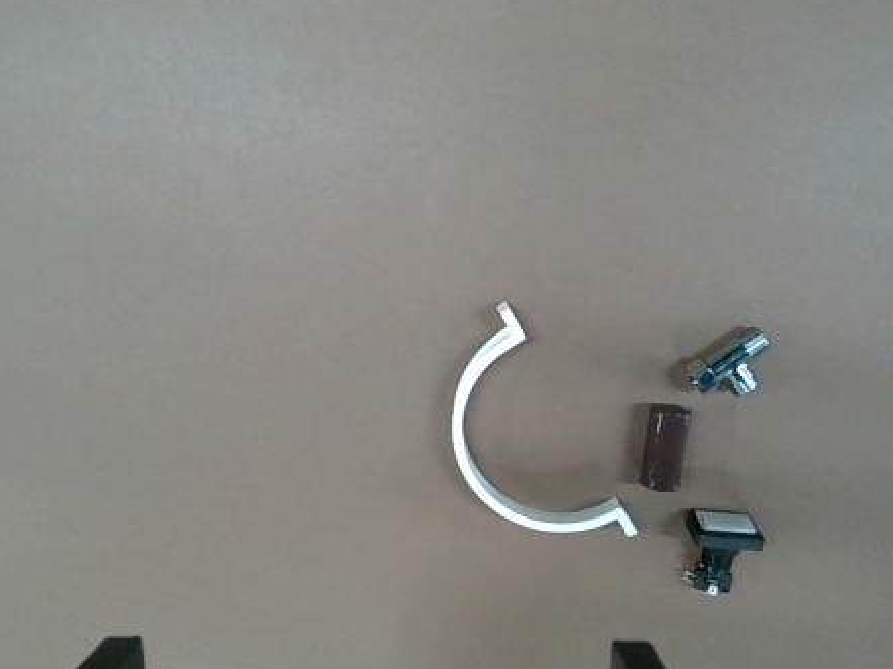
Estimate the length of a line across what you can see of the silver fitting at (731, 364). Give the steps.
Real span ~ 4.3 cm
Opposite edges: (718, 343), (749, 394)
Span in pixels = sqrt((749 - 718)**2 + (394 - 343)**2) = 60 px
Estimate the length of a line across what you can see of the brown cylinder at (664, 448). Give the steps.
Real span ~ 6.5 cm
Opposite edges: (658, 491), (672, 404)
Span in pixels = sqrt((672 - 658)**2 + (491 - 404)**2) = 88 px
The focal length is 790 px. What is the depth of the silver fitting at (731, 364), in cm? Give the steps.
Distance = focal length * real span / span in pixels = 790 * 4.3 / 60 = 56.6 cm
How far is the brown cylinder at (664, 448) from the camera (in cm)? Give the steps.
Distance = focal length * real span / span in pixels = 790 * 6.5 / 88 = 58.4 cm
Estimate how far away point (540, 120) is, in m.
0.554
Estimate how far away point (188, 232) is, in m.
0.584
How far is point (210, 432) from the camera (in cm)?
61.7
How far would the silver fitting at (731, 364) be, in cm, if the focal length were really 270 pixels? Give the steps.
Distance = focal length * real span / span in pixels = 270 * 4.3 / 60 = 19.4 cm
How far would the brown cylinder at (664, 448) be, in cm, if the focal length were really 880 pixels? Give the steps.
Distance = focal length * real span / span in pixels = 880 * 6.5 / 88 = 65.0 cm
